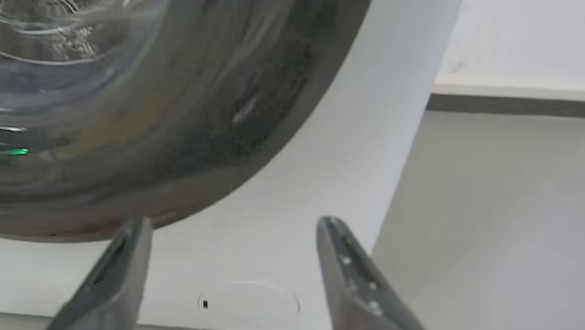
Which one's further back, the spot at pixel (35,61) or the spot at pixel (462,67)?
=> The spot at pixel (462,67), it's more distant.
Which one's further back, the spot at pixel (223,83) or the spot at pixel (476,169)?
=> The spot at pixel (476,169), it's more distant.
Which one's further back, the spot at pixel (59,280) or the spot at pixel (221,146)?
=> The spot at pixel (59,280), it's more distant.
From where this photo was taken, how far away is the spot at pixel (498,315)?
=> 23 in from the camera.
